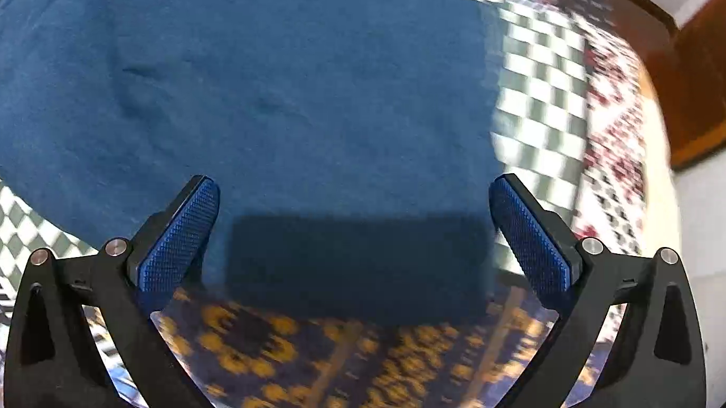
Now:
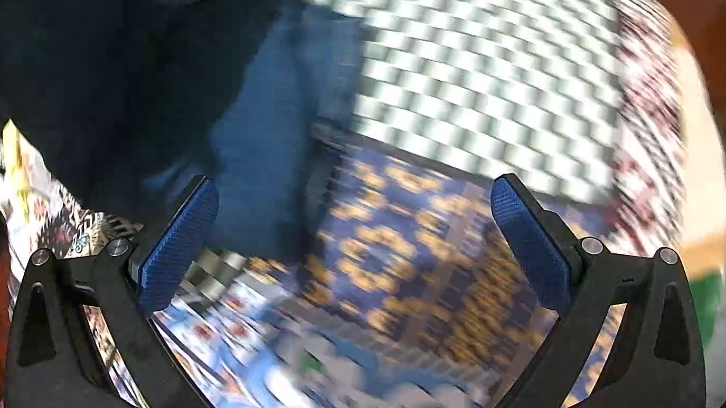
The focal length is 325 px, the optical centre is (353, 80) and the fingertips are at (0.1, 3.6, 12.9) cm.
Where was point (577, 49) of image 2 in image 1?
[539, 81]
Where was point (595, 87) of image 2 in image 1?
[556, 132]
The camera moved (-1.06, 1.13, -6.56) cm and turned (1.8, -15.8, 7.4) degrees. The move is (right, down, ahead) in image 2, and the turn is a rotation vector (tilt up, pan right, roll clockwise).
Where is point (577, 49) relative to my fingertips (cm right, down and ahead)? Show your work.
Same point in image 1: (539, 81)
Lens distortion: too large to triangulate
Estimated depth: about 21.6 cm
Right of the camera: about 18.1 cm
Down from the camera: about -2.5 cm
Offset = (right, down, depth) - fingertips = (18.1, -2.5, 21.6) - (0.1, 3.6, 12.9) = (18.0, -6.1, 8.7) cm
Would the fingertips close on that exact spot? no
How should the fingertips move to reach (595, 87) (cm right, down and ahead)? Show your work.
Same point in image 1: (556, 132)
Lens distortion: too large to triangulate
Estimated depth: about 19.6 cm
Right of the camera: about 18.3 cm
Down from the camera: about 0.5 cm
Offset = (right, down, depth) - fingertips = (18.3, 0.5, 19.6) - (0.1, 3.6, 12.9) = (18.2, -3.1, 6.7) cm
Would the fingertips close on that exact spot? no
